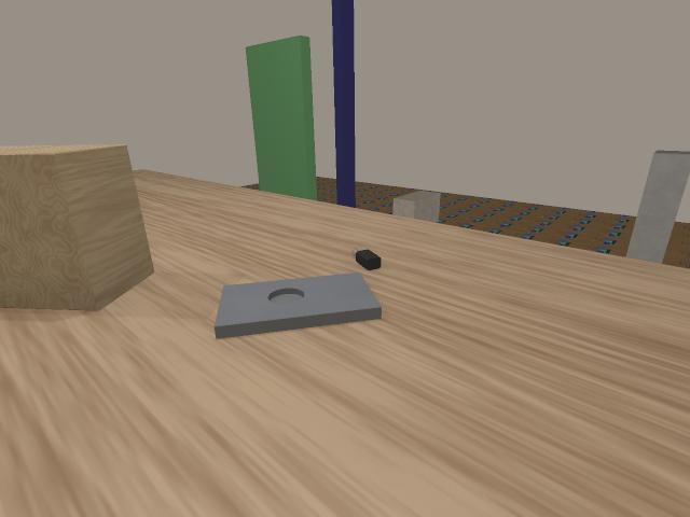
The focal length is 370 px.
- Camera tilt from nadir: 69 degrees
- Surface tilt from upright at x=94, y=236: 0 degrees
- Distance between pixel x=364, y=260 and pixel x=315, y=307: 0.102 m
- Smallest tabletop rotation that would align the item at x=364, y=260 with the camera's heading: 23 degrees
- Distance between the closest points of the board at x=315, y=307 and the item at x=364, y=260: 0.026 m
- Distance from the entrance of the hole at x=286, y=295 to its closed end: 0.005 m
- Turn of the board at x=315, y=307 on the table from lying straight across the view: 12 degrees
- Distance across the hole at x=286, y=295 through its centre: 0.028 m
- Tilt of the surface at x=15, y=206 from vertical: 0 degrees
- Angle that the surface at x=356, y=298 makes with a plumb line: 90 degrees
